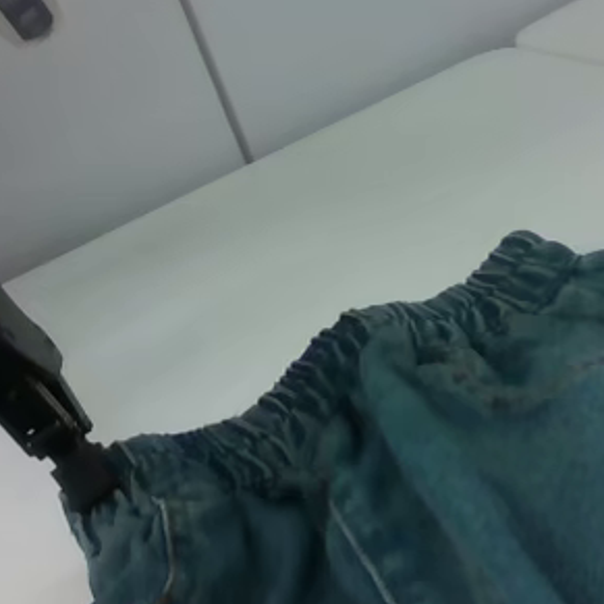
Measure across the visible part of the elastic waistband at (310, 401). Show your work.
Actual size ≈ 19.7 cm
Opposite edges: (150, 493), (571, 252)
Size in the image = √((571 - 150)² + (493 - 252)²) = 485 px
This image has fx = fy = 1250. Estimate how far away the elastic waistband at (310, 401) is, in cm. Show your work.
Distance = focal length · actual size / size in the image = 1250 · 19.7 / 485 = 50.8 cm
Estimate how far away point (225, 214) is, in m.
0.772
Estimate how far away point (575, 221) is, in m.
0.589
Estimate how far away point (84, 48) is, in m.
0.777
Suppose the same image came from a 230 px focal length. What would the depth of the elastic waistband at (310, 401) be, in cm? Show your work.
Distance = focal length · actual size / size in the image = 230 · 19.7 / 485 = 9.3 cm
